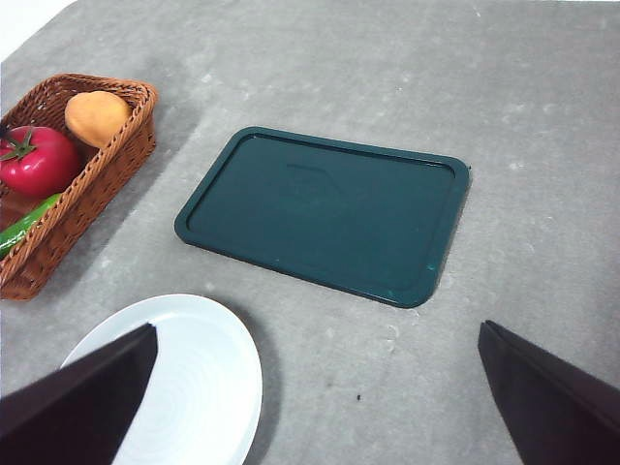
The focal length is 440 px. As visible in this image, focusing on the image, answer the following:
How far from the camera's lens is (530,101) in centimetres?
45.7

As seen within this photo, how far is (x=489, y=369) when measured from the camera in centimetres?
11.5

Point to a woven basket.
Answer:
[92, 199]

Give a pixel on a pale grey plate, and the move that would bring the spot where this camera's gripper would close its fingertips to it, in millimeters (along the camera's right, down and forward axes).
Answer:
(208,388), offset (-86, 94, 220)

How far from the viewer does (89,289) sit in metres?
0.43

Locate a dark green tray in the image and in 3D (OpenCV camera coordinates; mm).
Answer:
[325,214], at (7, -16, 420)

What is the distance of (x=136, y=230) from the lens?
18.22 inches

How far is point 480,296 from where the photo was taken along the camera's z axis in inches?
13.75

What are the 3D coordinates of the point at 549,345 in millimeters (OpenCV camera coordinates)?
(169, 83, 319)

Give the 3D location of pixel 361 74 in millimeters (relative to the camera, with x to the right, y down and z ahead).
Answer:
(54, -192, 535)

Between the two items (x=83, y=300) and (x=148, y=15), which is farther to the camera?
(x=148, y=15)

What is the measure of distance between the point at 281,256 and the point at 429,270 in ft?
0.44

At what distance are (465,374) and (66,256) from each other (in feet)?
1.33

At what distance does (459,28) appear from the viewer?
1.798 ft

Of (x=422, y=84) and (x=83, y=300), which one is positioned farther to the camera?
(x=422, y=84)

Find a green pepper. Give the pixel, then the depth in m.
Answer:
(28,226), 0.440 m

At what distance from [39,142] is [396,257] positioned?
387 mm

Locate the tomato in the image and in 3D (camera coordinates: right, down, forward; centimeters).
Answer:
[38, 161], at (-29.0, -7.3, 45.5)

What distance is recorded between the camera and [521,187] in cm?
40.0

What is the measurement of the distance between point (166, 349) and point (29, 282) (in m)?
0.17

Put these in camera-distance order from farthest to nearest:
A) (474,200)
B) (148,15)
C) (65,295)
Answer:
1. (148,15)
2. (65,295)
3. (474,200)

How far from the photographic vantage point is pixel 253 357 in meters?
0.34
